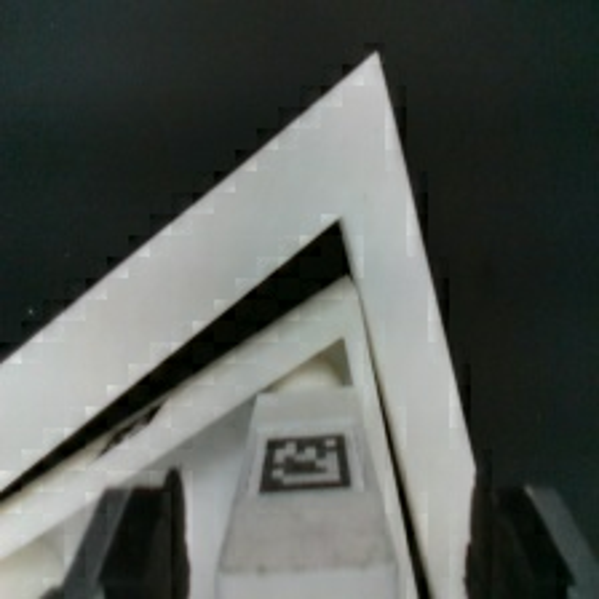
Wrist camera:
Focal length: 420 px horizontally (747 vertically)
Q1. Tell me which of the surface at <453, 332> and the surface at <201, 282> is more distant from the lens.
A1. the surface at <453, 332>

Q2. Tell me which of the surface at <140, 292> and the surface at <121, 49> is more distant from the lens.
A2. the surface at <121, 49>

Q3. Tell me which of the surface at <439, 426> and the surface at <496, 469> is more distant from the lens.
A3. the surface at <496, 469>

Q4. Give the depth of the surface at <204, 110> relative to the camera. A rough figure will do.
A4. 6 inches

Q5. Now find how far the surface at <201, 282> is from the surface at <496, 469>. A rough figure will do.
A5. 5 inches

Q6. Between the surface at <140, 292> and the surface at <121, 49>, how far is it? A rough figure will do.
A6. 2 inches

